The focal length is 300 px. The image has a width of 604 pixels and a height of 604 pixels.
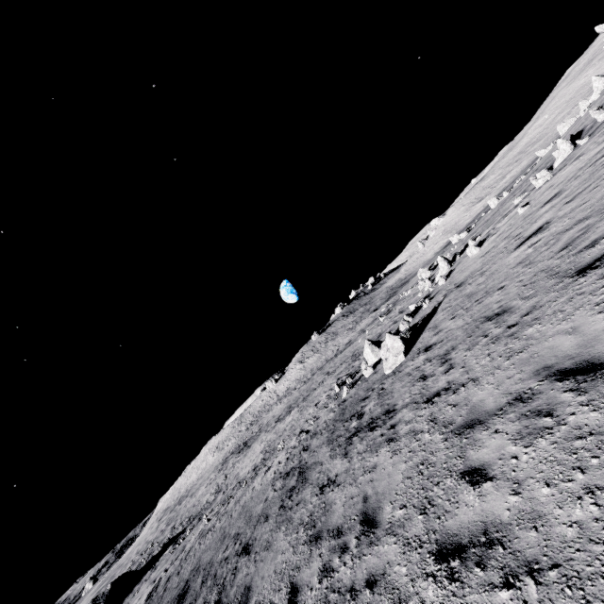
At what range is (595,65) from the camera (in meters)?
61.7

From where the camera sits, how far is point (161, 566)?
23766 mm

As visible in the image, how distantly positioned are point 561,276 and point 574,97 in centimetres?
8276

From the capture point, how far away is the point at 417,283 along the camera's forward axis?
38.5 metres

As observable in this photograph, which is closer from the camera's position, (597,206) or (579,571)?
(579,571)

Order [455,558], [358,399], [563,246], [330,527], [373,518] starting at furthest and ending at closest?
[358,399]
[563,246]
[330,527]
[373,518]
[455,558]

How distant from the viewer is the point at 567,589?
2.33 metres

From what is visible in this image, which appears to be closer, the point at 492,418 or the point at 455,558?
the point at 455,558

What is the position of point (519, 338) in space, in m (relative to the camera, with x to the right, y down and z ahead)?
(4.32, 0.72, 6.00)

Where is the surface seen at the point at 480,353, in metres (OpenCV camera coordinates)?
(4.12, 1.18, 6.95)

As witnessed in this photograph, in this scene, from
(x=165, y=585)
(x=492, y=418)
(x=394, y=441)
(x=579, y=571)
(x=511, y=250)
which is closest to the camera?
(x=579, y=571)

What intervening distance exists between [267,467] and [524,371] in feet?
60.6

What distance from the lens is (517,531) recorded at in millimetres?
3010

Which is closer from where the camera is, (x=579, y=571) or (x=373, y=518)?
(x=579, y=571)

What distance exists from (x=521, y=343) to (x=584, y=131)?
1817 centimetres

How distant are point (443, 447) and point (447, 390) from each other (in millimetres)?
1939

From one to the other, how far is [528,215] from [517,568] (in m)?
15.2

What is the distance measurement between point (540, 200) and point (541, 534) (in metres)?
15.8

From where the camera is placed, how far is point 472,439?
477cm

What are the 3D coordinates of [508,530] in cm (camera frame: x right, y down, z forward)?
(212, 235, 310)

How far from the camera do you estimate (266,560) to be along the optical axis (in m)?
7.79

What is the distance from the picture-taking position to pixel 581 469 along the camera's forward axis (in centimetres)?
297

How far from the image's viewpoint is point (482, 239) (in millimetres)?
20844
